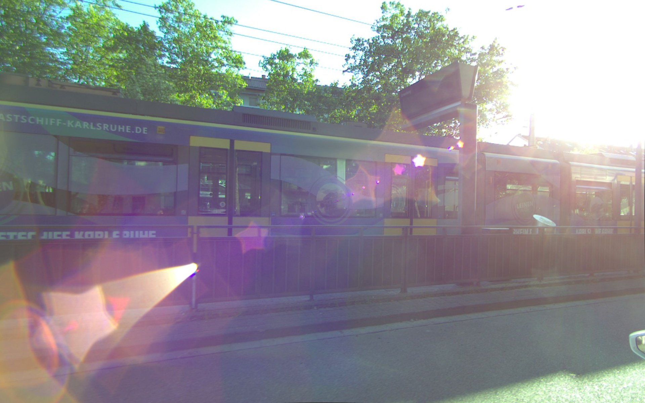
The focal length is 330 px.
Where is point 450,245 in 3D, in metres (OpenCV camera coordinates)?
(1.93, 0.62, 5.09)

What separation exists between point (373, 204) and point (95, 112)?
5.62m

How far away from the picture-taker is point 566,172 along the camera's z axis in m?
10.1

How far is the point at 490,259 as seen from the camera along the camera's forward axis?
5.50 m

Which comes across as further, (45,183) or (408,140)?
(408,140)

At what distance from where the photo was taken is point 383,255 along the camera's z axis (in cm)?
474

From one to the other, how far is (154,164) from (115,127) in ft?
2.75

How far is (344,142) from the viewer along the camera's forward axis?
7326 mm

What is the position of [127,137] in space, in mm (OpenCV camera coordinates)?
(-3481, -1124, 5819)

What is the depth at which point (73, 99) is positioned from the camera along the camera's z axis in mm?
5686

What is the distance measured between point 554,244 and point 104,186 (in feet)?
26.3

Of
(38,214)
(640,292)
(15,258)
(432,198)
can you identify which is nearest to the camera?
(15,258)

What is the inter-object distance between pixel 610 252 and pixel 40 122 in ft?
35.0

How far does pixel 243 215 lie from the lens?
6.54 metres

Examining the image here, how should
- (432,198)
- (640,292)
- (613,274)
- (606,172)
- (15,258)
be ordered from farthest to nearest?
(606,172), (432,198), (613,274), (640,292), (15,258)

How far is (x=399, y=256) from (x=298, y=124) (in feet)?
12.3

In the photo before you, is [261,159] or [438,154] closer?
[261,159]

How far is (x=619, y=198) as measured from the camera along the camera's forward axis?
1103 cm

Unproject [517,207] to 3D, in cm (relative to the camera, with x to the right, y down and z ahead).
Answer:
(545, 9, 937)

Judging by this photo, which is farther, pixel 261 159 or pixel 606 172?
pixel 606 172

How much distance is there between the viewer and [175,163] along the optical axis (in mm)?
6072

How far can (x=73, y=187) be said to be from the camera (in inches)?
216

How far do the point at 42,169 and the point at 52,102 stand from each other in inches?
44.0
